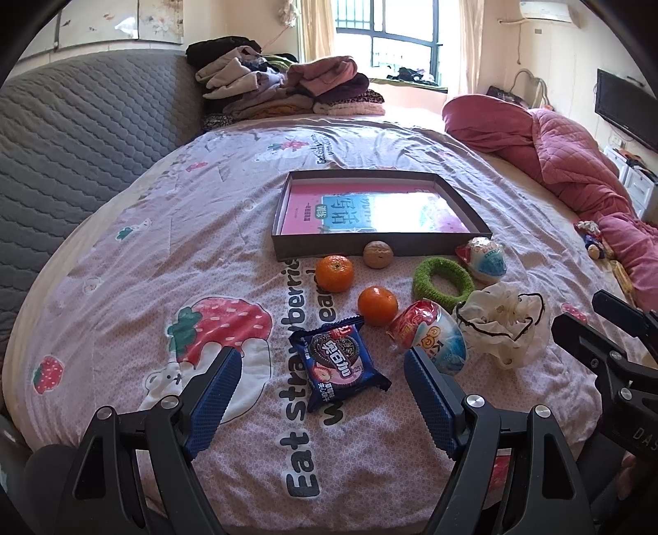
So which is further, the surface at (489,303) or the surface at (419,480)?
the surface at (489,303)
Which is more close to camera, the surface at (425,191) or the surface at (274,465)?
the surface at (274,465)
Depth check: which is nearer the camera, the surface at (410,165) or the surface at (388,401)?
the surface at (388,401)
the camera and the surface at (279,298) more than 10 cm apart? Yes or no?
yes
Distance, the surface at (410,165) to the surface at (388,401)? (Unit: cm)
55.0 cm
